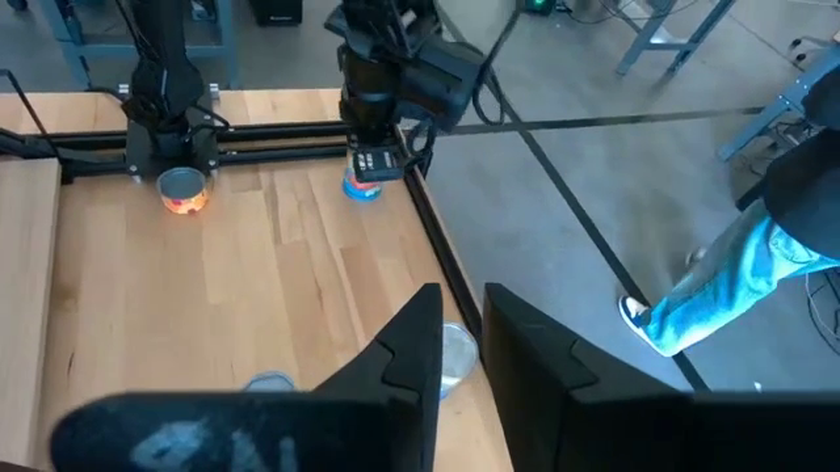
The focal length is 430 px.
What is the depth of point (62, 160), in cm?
59.4
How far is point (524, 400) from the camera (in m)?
0.078
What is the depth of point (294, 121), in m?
0.796
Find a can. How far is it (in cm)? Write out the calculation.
Location: (181, 182)
Endpoints: (183, 167), (183, 213)
Apparent size = 213 - 167 = 46 px
Real size ~ 7.1 cm
Depth = focal length * real size / apparent size = 430 * 7.1 / 46 = 66.4 cm
